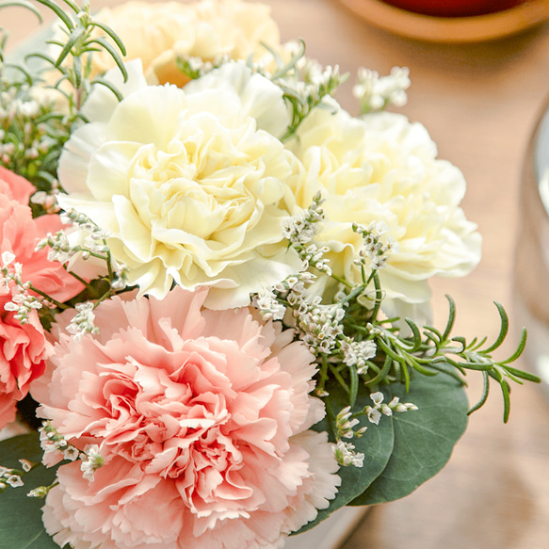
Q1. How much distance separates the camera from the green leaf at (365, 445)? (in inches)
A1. 11.4 in

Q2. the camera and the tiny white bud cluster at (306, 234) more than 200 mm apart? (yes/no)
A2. yes

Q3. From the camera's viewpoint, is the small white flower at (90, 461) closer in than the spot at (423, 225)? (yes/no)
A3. yes

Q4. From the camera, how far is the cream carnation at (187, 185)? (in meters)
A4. 0.270 m

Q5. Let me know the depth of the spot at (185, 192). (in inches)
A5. 10.6 in

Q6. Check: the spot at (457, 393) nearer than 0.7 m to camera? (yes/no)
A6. yes

